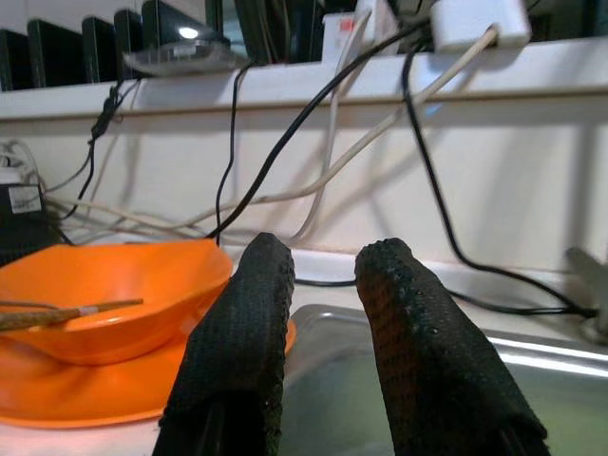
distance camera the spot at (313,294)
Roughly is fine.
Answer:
~16 inches
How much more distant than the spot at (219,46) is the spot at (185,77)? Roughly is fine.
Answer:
~2 inches
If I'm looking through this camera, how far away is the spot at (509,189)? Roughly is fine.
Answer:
~14 inches
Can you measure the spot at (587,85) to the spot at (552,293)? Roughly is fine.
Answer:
~7 inches
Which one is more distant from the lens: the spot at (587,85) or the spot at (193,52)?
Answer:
The spot at (193,52)
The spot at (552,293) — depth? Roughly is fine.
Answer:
~13 inches
